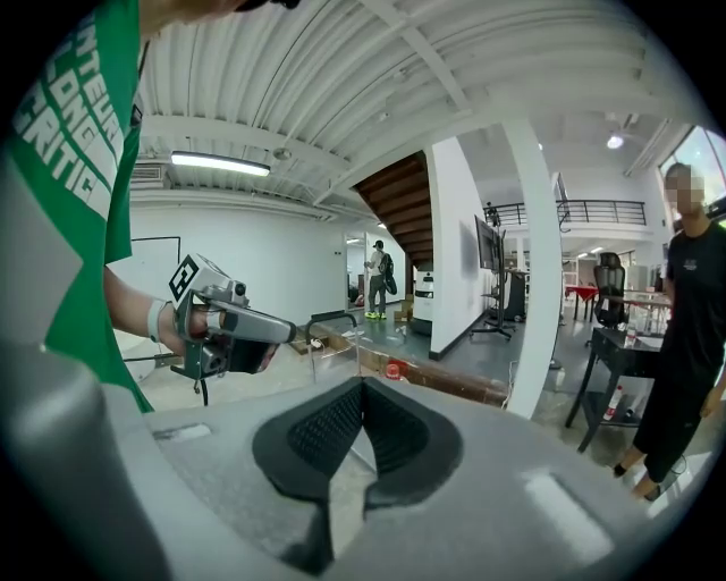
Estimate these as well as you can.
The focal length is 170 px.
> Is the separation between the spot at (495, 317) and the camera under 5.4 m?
Yep.
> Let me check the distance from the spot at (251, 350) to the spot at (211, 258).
3.18 m.
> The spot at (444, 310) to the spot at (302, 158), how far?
2.39 m.
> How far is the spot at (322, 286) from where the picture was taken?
3.77 m.
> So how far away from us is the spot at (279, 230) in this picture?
3.03 m.
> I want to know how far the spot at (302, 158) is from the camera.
1.70 m.
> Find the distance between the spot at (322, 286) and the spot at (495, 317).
3.77 m.
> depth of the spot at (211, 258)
2.25 m.
